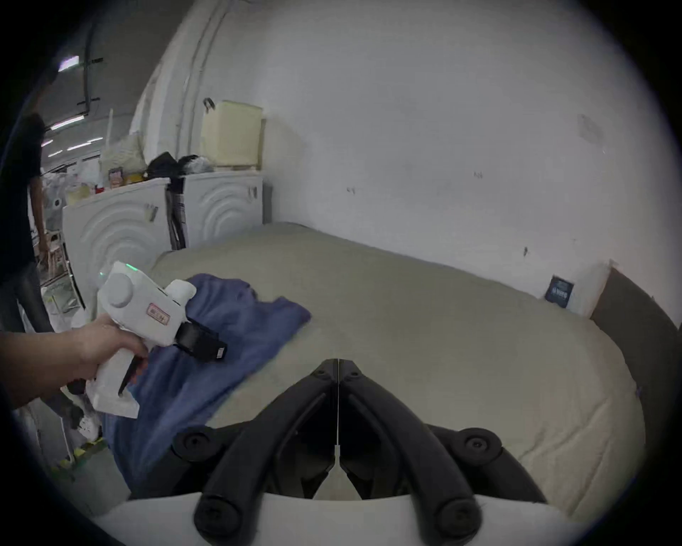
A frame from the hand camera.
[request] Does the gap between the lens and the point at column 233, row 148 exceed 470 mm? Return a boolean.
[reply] True
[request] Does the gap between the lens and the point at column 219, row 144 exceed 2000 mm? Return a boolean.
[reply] False
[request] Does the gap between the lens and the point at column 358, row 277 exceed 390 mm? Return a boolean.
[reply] True
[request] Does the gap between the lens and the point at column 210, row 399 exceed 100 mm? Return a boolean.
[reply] True
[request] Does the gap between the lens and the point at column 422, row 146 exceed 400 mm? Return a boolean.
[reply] True
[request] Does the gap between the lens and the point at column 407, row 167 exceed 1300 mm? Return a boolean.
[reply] False
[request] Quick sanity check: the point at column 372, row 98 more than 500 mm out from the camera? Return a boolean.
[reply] True
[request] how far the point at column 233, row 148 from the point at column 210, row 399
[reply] 1383 mm
